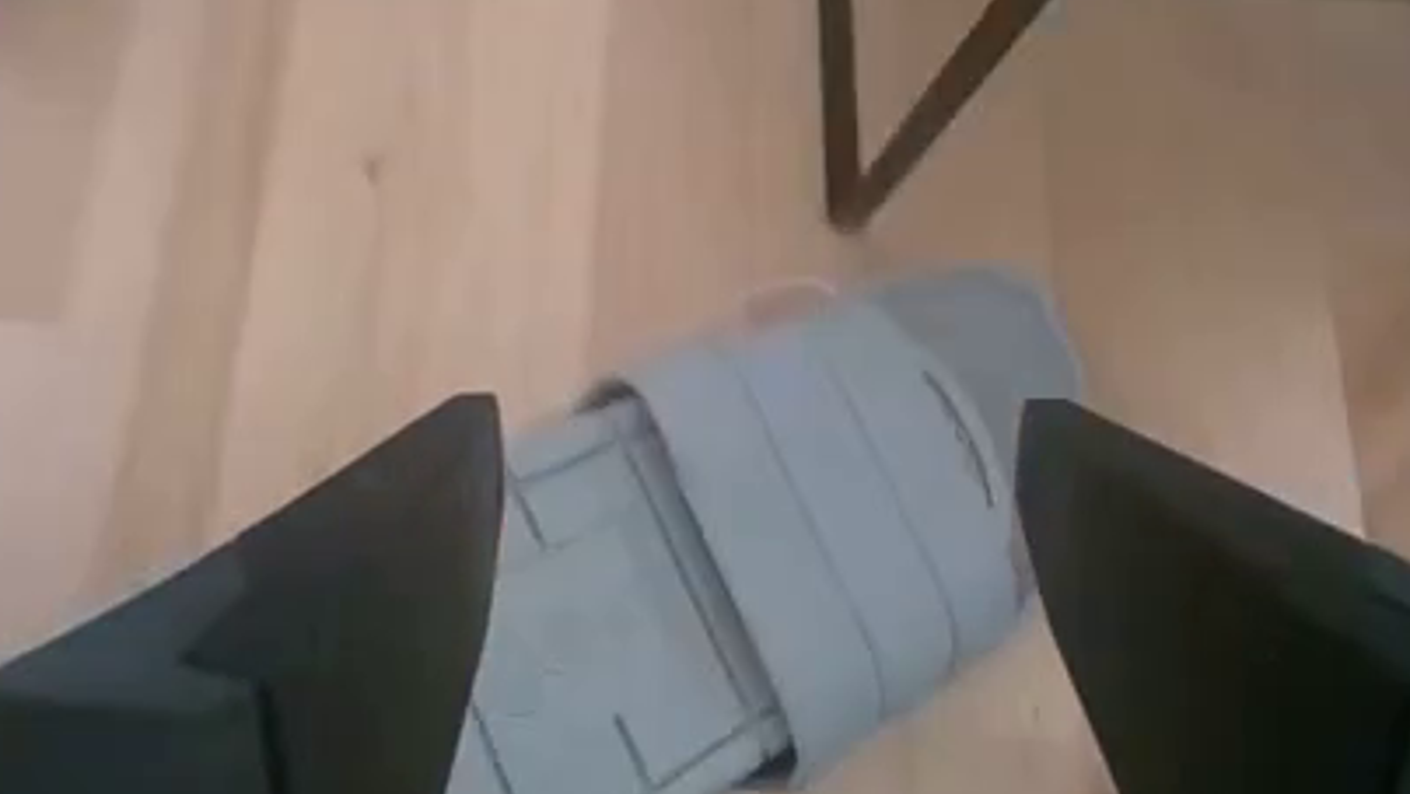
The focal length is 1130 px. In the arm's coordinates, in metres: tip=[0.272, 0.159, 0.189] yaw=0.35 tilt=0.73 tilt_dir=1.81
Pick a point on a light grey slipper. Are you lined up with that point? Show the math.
Light grey slipper: pixel (760, 571)
Spot straight below the gripper: (656, 596)
Offset right in the picture ≈ 0.022 m
Offset up in the picture ≈ 0.005 m
Picture right, in the arm's axes = (cos(yaw), sin(yaw)) = (cos(0.35), sin(0.35)) = (0.939, 0.343)
Picture up, in the arm's axes = (-sin(yaw), cos(yaw)) = (-0.343, 0.939)
Move = offset right · picture right + offset up · picture up = 0.022 · (0.939, 0.343) + 0.005 · (-0.343, 0.939) = (0.019, 0.012) m
Target = tip + move = (0.272, 0.159) + (0.019, 0.012) = (0.291, 0.171) m
Length of the move = √(0.019² + 0.012²) = 0.022 m
Lined up (within 0.02 m)? 0.022 ≥ 0.02, so no
